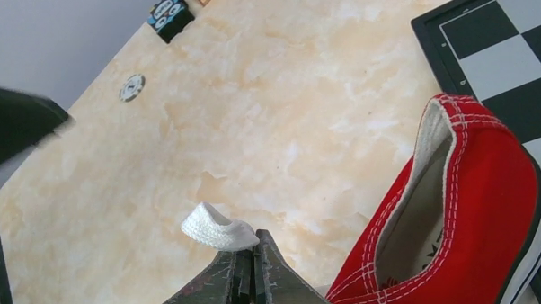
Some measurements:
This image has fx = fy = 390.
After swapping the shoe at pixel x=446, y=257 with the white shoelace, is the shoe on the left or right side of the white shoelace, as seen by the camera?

left

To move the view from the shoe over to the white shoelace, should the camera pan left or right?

left

